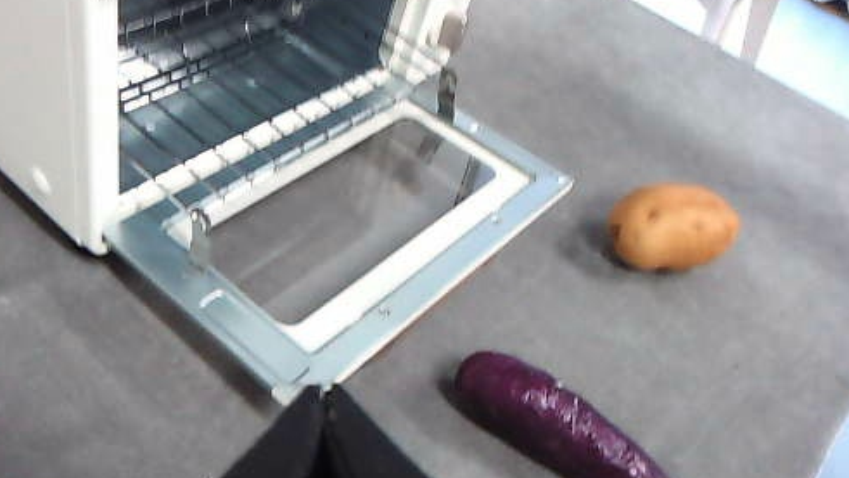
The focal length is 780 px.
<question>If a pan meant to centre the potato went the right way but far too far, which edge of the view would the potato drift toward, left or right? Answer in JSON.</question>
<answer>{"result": "left"}</answer>
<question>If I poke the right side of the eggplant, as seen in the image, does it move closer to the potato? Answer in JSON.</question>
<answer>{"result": "no"}</answer>
